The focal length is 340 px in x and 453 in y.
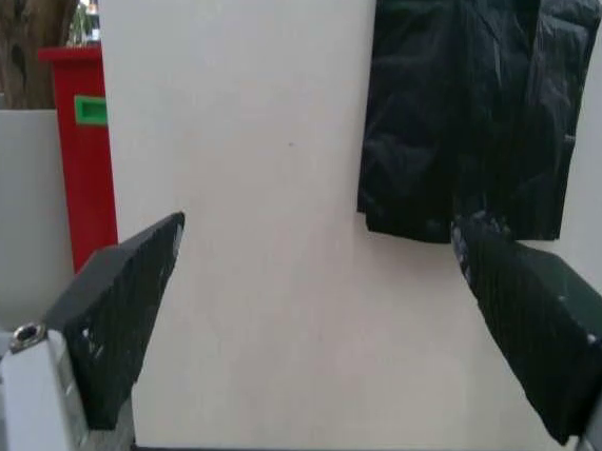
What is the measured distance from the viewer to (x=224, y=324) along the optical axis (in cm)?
57.3

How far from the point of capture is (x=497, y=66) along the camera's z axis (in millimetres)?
441

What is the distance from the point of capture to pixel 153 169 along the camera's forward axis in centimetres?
51.5

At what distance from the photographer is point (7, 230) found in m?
0.702

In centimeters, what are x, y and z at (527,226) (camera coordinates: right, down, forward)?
(32.5, 0.1, 50.0)

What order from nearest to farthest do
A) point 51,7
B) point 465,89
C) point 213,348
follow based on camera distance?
point 465,89 < point 213,348 < point 51,7

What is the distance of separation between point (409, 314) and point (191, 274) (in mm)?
366

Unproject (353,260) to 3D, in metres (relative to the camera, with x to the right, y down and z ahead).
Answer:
(0.084, 0.043, 0.556)

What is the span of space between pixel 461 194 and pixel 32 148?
0.808 meters

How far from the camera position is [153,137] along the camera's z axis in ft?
1.658

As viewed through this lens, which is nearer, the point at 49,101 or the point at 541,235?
the point at 541,235

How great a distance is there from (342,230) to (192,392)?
0.341 meters

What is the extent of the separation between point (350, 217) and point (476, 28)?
249 mm

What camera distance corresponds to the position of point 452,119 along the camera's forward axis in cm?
45.1

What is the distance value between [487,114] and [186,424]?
2.005 ft

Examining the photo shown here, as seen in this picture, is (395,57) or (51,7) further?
(51,7)

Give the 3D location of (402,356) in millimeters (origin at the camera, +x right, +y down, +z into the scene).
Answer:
(174, 170, 596)

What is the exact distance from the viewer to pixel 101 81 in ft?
2.033

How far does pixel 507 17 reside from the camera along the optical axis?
437 mm

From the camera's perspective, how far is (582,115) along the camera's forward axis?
51.0 centimetres

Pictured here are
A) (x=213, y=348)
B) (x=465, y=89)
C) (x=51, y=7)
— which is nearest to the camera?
(x=465, y=89)

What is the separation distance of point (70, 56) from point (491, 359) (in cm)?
85.7

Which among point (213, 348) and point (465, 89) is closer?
point (465, 89)
